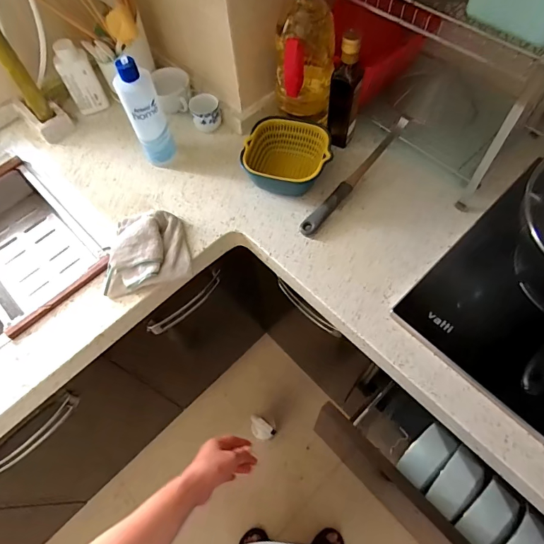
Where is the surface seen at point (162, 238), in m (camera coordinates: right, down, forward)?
(-0.195, -0.060, 0.704)

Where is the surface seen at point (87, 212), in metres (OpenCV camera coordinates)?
(-0.358, -0.116, 0.766)

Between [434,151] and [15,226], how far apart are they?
87.5cm

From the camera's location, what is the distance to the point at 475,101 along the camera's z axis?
755 millimetres

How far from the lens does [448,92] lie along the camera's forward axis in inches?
29.18

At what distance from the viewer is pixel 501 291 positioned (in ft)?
2.197

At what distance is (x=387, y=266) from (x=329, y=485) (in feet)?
2.915

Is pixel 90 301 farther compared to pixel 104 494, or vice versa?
pixel 104 494

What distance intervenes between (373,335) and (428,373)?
95mm

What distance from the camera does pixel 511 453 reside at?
1.762ft

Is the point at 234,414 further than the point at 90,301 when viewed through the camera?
Yes

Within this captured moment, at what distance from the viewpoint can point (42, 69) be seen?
0.800m

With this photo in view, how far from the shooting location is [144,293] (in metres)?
0.675

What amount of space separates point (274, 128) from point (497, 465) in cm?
65.4

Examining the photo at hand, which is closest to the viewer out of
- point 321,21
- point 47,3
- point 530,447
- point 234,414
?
point 530,447

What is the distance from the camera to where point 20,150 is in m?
0.852

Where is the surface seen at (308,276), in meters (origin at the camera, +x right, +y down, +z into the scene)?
(0.062, 0.008, 0.675)

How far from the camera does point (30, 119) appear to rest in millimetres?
847

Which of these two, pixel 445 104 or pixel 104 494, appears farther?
pixel 104 494

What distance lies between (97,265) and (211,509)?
0.934 metres

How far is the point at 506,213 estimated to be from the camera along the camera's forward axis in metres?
0.672

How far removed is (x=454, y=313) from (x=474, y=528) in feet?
1.174

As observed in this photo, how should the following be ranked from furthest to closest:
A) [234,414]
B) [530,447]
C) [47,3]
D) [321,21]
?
1. [234,414]
2. [47,3]
3. [321,21]
4. [530,447]
